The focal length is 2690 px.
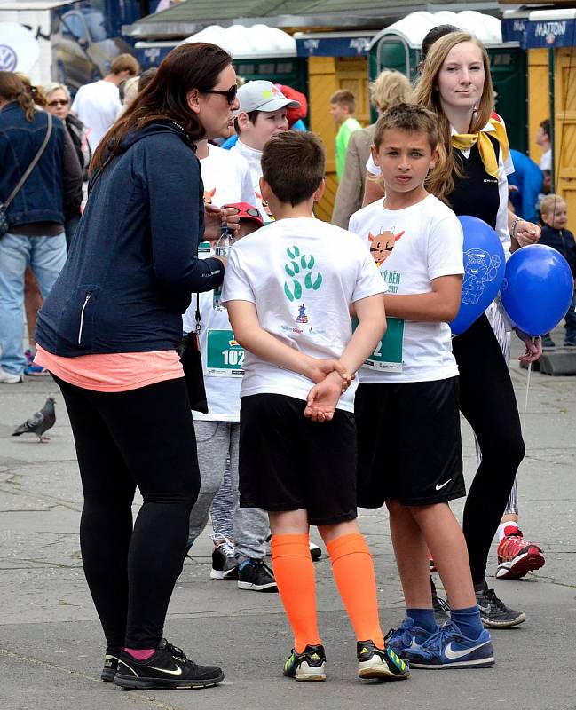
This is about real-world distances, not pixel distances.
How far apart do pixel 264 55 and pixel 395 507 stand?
79.4 feet

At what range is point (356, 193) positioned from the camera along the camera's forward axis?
16472mm

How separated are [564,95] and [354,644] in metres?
16.8

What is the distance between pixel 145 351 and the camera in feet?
24.5

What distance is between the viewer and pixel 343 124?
2709cm

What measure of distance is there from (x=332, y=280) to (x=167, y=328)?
0.51 m

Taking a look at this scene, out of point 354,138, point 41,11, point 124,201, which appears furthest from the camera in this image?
point 41,11

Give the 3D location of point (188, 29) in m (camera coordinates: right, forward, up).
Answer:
(-1.32, 35.68, 4.31)

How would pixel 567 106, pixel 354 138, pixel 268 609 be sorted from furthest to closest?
pixel 567 106
pixel 354 138
pixel 268 609

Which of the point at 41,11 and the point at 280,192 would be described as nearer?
the point at 280,192

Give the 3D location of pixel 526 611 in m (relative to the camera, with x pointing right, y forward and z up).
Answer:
(0.84, 9.45, -0.90)

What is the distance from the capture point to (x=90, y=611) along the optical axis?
9438 mm

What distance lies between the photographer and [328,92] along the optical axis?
32861 millimetres

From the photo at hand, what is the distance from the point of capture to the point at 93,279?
7405mm

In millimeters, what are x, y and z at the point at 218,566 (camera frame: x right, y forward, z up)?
(-269, 10451, -821)

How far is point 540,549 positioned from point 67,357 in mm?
4035

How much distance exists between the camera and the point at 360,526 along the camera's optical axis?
12.0 m

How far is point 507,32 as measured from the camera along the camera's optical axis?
26.0 metres

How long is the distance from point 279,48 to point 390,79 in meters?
17.6

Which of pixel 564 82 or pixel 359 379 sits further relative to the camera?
pixel 564 82

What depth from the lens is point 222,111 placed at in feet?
25.3

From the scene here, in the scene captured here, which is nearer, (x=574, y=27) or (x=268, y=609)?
(x=268, y=609)

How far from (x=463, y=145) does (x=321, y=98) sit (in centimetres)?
2394
